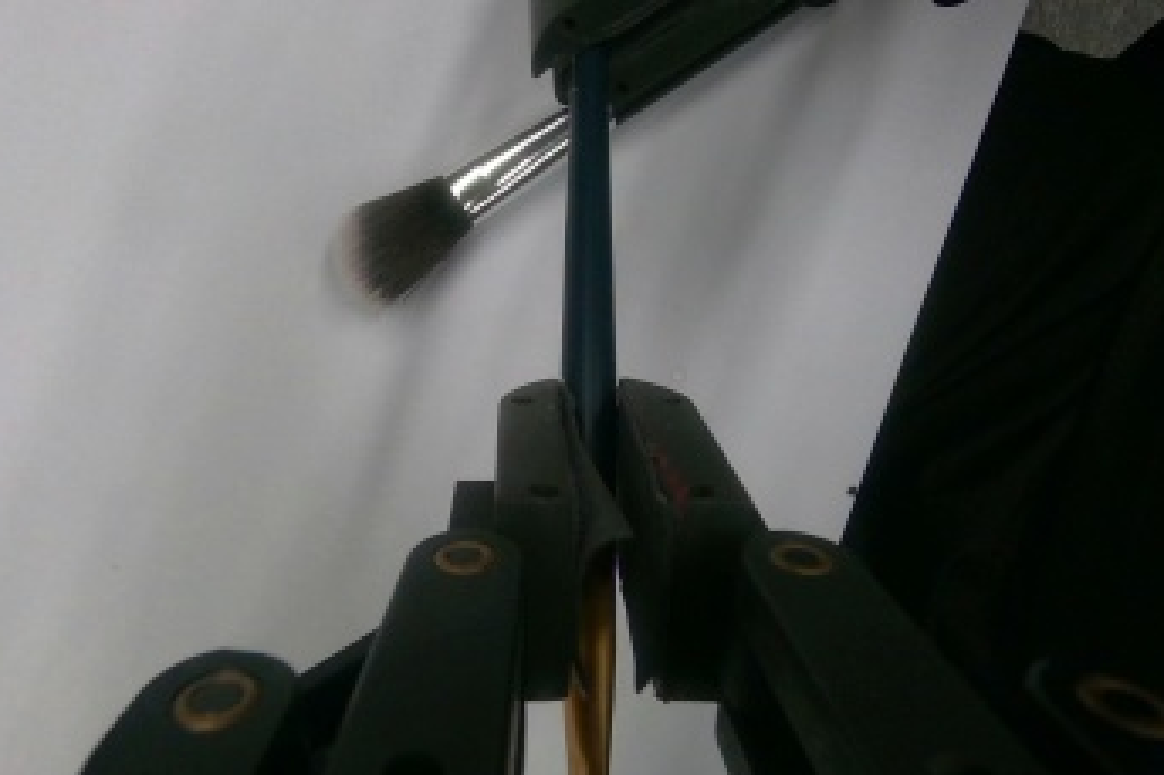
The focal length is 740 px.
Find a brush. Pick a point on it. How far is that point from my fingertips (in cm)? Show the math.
Where the fingertips would meet: at (585, 449), depth ≈ 11.2 cm
Brush: at (400, 231), depth ≈ 18.4 cm
Forward = object depth − fingertip depth = 18.4 − 11.2 = 7.2 cm
Right of the fingertips ≈ -3.9 cm
Down from the fingertips ≈ -5.0 cm
Distance = √(forward² + right² + down²) = √(7.2² + (-3.9)² + (-5.0)²) = 9.6 cm
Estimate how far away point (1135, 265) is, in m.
0.26
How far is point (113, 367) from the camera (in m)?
0.20
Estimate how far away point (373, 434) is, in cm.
19.9
